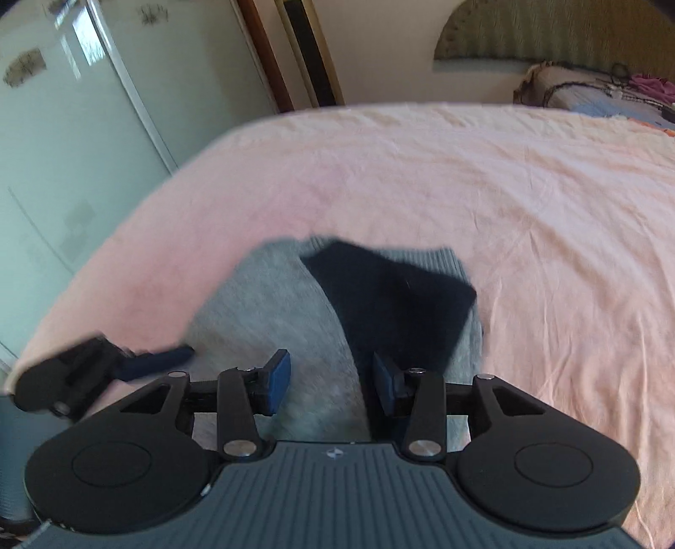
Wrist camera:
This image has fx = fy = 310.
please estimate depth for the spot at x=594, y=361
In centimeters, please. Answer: 14.2 cm.
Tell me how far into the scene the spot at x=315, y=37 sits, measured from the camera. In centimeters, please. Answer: 87.9 cm.
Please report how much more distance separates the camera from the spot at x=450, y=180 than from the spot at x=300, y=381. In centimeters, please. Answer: 15.0 cm.
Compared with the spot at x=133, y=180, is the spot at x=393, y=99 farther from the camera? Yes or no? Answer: Yes.
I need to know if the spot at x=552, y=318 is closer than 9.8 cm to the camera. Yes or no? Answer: No.
